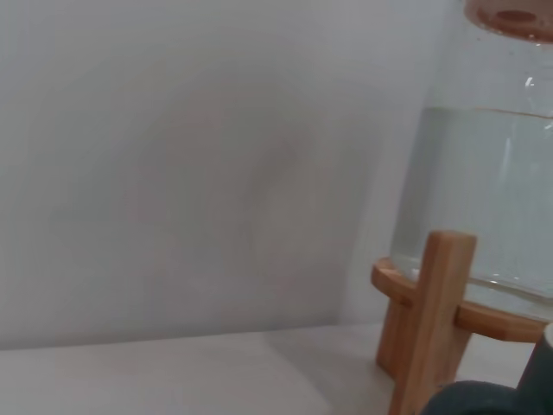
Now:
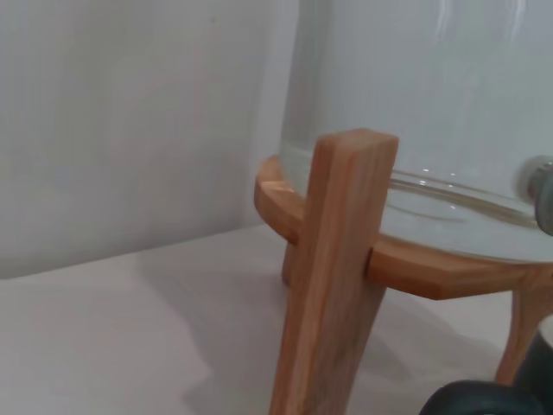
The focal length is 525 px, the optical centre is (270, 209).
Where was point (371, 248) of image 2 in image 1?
[458, 306]
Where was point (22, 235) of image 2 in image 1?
[193, 305]
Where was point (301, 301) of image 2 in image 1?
[416, 331]
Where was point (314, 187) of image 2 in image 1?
[426, 259]
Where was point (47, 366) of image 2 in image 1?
[222, 388]
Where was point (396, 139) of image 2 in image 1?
[475, 237]
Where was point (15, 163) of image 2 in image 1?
[201, 253]
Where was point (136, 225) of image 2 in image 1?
[264, 310]
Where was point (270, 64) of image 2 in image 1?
[369, 200]
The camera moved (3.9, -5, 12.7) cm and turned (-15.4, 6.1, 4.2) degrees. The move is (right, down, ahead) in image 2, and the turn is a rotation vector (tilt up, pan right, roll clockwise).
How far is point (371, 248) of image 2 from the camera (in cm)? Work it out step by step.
In image 1: (458, 306)
Lens distortion: small
With the camera's turn undone = (458, 306) rotated by (15.4, -6.1, -4.2) degrees = (397, 151)
Parallax in y = 151 - 248 = -97 px
Pixels from centre = 151 - 209 = -58 px
Depth = (focal length * move down - pixels from centre * move ahead) / parallax = (525 * (-5) - (-58) * 12.7) / (-97) = (-2625 - (-736.6)) / (-97) = -1888.4 / (-97) = 19.5 cm
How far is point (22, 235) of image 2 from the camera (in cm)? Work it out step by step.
In image 1: (193, 305)
Lens distortion: small
With the camera's turn undone = (193, 305) rotated by (15.4, -6.1, -4.2) degrees = (138, 171)
Parallax in x = 138 - 22 = 116 px
Pixels from centre = 138 - 270 = -132 px
Depth = (focal length * move right - pixels from centre * move ahead) / parallax = (525 * 3.9 - (-132) * 12.7) / 116 = (2047.5 - (-1676.4)) / 116 = 3723.9 / 116 = 32.1 cm
